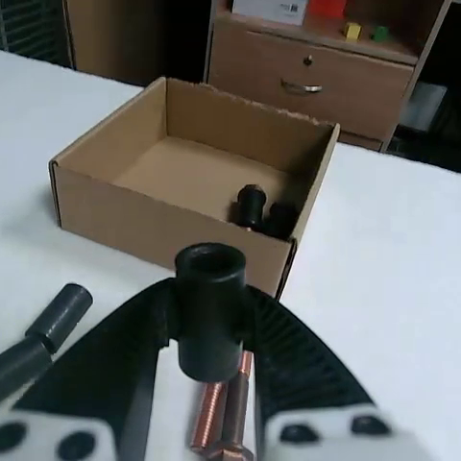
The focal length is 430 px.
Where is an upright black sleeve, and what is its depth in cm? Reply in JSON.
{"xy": [210, 289], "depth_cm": 11.6}
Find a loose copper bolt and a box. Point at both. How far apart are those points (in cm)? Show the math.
Loose copper bolt: pixel (220, 414), depth ≈ 20.1 cm
Box: pixel (197, 173), depth ≈ 35.7 cm
Difference in the image plane ≈ 13.4 cm
Depth difference = 35.7 − 20.1 = 15.6 cm
Total distance = √(difference in the image plane² + depth difference²) = √(13.4² + 15.6²) = 20.6 cm
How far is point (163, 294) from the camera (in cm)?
12.2
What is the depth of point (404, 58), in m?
1.028
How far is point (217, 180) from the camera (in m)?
0.354
